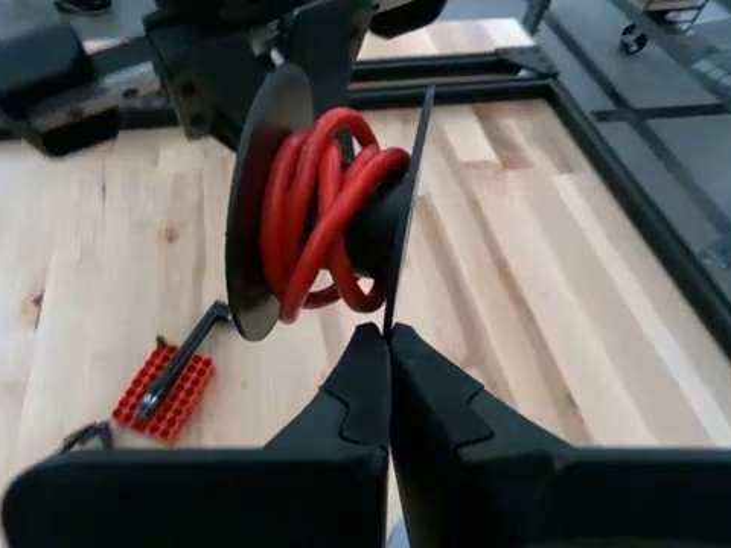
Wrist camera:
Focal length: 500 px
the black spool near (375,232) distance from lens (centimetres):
11.4
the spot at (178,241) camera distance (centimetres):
43.3
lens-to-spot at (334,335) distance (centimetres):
39.2
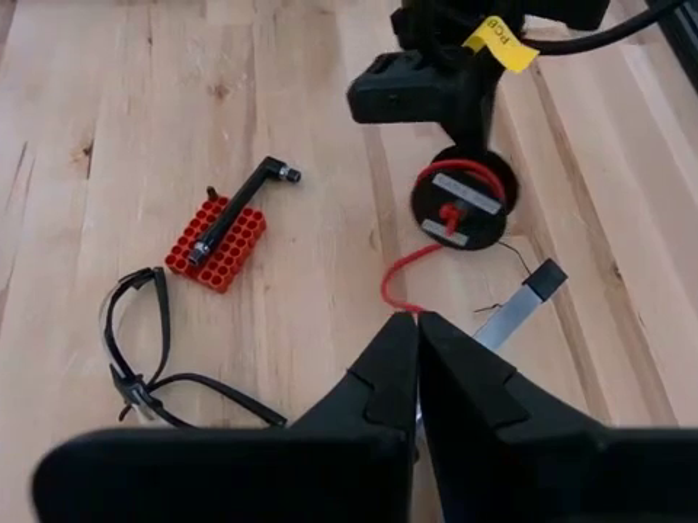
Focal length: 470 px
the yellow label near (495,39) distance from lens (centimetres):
23.2
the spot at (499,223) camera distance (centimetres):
31.4
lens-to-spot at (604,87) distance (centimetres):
42.3
